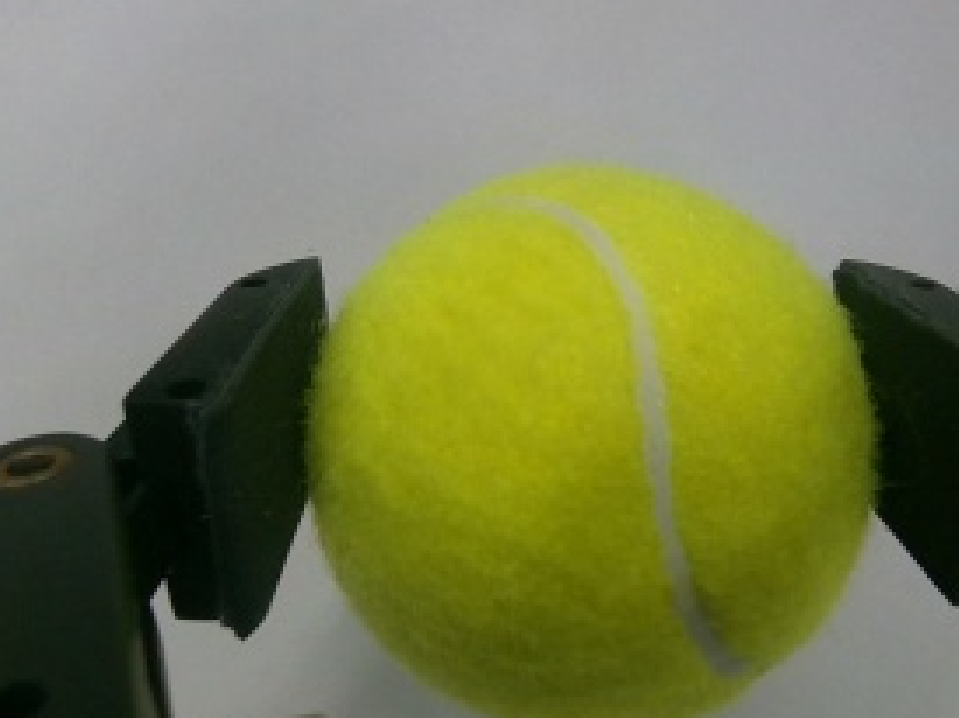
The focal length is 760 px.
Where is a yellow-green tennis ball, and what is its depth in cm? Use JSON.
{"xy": [593, 439], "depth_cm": 7.6}
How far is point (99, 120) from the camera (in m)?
0.190
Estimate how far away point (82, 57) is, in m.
0.194
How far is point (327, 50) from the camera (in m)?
0.199
